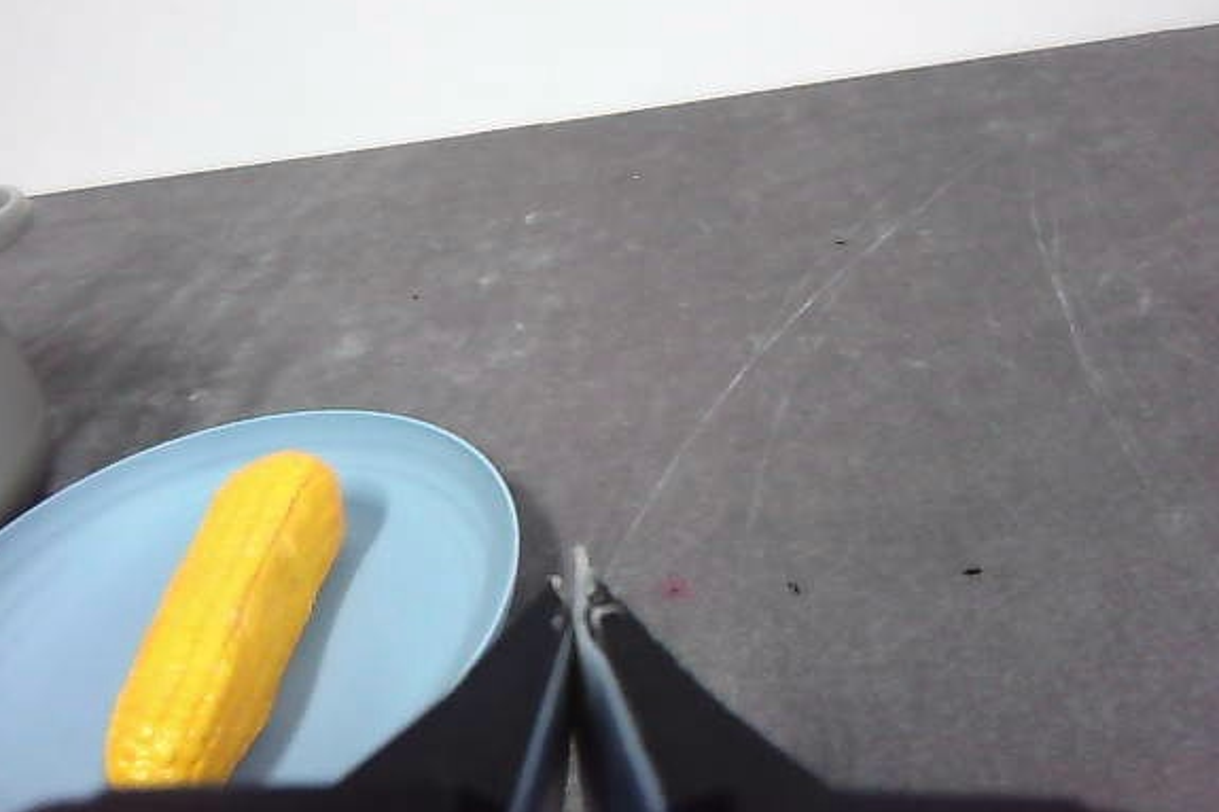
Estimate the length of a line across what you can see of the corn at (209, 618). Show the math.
Real span ≈ 4.0 cm
Edge pixels: (163, 598), (291, 654)
Span in pixels = sqrt((291 - 163)^2 + (654 - 598)^2) = 140 px
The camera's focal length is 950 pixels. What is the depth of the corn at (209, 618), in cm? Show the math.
Depth = focal length * real span / span in pixels = 950 * 4.0 / 140 = 27.1 cm
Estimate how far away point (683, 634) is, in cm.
28.6
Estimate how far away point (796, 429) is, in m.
0.362
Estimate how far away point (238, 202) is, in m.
0.696
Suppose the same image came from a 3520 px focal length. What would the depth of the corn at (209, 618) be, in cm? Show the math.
Depth = focal length * real span / span in pixels = 3520 * 4.0 / 140 = 100.6 cm
